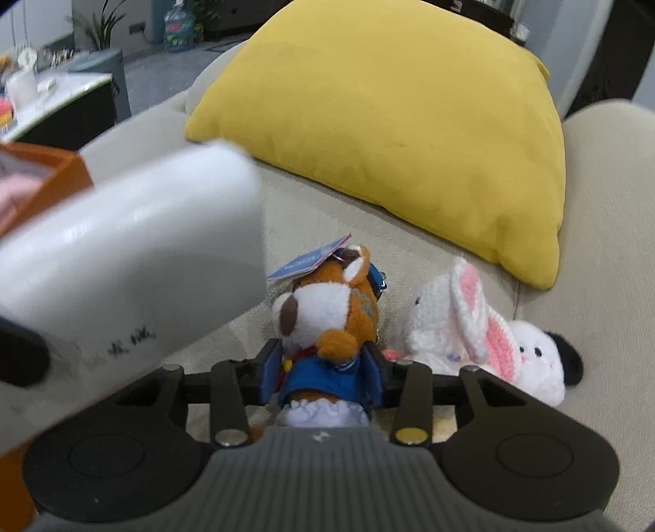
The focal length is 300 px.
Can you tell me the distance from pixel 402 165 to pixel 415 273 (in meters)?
0.095

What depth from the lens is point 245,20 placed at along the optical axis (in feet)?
7.434

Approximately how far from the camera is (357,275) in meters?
0.146

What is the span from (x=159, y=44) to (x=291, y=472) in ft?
10.305

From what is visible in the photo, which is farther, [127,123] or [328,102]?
[127,123]

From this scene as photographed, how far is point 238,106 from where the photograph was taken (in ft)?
0.932

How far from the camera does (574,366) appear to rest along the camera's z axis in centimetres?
14.9

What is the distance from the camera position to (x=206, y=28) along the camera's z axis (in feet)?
6.605

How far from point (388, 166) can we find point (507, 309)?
0.174 meters

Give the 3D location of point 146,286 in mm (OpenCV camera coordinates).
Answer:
(-53, 3, 82)

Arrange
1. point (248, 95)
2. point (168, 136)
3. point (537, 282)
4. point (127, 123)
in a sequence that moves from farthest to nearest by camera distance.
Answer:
point (127, 123) → point (168, 136) → point (248, 95) → point (537, 282)

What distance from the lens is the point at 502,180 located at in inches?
9.06

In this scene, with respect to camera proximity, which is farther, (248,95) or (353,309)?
(248,95)

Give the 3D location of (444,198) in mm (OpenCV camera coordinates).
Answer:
(107, -67, 246)

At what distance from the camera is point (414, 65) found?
247 millimetres

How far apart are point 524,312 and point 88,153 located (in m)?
0.588

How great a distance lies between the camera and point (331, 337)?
0.110m

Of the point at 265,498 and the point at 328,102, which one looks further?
the point at 328,102

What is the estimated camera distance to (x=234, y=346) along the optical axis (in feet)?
0.631

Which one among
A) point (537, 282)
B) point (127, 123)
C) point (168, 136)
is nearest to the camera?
point (537, 282)

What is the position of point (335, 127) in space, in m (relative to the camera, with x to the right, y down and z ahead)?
(0.012, -0.134, 0.257)

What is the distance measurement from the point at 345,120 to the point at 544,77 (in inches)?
16.35

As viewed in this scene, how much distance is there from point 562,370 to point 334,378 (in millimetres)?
161
